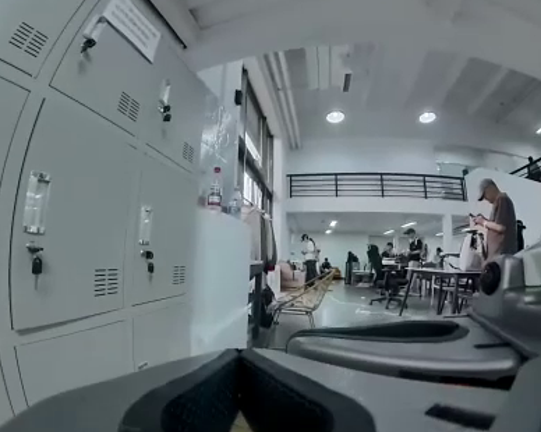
From the viewpoint of this photo, point (62, 119) is 0.277m away.
Between point (273, 91) and point (207, 372), the nearer to the camera turns out to be point (207, 372).
The distance from the camera to point (141, 190) is 0.501m.
The estimated depth of point (165, 356) from the camera is 0.524m.
The picture puts point (227, 123) at a depth of 1.194m.
Measured from the camera, point (227, 130) is 1.187m away.
